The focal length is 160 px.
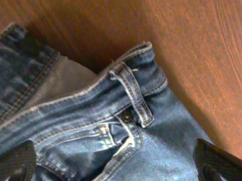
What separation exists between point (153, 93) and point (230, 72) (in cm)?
11.8

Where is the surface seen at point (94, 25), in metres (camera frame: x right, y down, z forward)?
(-0.024, -0.058, 0.145)

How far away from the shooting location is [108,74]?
0.121 meters

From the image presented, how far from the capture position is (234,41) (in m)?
0.179

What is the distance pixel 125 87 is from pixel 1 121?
0.341 ft

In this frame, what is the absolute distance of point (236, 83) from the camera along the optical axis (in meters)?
0.202

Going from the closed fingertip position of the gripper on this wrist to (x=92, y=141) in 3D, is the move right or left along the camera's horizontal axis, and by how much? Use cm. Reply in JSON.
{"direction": "left", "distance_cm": 2.2}

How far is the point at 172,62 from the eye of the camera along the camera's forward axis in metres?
0.174

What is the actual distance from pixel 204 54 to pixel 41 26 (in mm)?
164

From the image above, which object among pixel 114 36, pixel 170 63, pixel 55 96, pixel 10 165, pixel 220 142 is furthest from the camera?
pixel 220 142

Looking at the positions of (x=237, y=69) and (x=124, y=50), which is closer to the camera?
(x=124, y=50)

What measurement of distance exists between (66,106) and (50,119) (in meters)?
0.018

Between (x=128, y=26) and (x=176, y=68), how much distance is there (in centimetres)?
6.9

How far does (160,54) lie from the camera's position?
16.8 cm

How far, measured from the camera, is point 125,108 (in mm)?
134

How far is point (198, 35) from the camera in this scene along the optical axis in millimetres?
168

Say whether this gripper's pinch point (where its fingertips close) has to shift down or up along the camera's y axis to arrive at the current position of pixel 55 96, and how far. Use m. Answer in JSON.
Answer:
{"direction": "up", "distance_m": 0.029}

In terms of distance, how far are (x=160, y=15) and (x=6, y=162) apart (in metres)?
0.157

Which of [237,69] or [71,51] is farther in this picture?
[237,69]

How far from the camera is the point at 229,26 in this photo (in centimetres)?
17.0

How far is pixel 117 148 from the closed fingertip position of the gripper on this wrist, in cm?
6.3

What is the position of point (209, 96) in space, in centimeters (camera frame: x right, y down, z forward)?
(10.7, 0.8, 20.2)

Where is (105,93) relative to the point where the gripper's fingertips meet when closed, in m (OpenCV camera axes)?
(-0.008, -0.031, 0.031)

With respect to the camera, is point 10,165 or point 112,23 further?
point 112,23

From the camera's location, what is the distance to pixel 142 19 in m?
0.151

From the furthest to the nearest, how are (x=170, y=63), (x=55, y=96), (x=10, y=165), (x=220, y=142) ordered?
(x=220, y=142) → (x=170, y=63) → (x=55, y=96) → (x=10, y=165)

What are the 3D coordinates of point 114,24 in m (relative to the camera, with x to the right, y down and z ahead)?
(-0.006, -0.060, 0.148)
